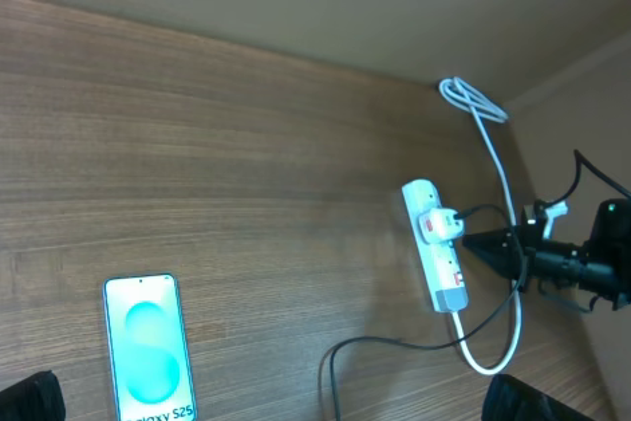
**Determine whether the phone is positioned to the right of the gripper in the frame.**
No.

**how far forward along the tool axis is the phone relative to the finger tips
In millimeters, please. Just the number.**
246

